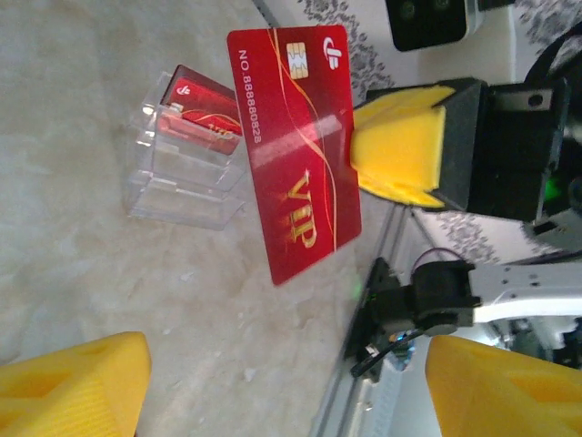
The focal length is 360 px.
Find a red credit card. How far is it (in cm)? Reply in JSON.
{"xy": [292, 70], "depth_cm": 11.7}
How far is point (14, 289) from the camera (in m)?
0.242
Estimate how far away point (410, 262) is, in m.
0.694
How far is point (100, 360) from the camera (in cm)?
7.4
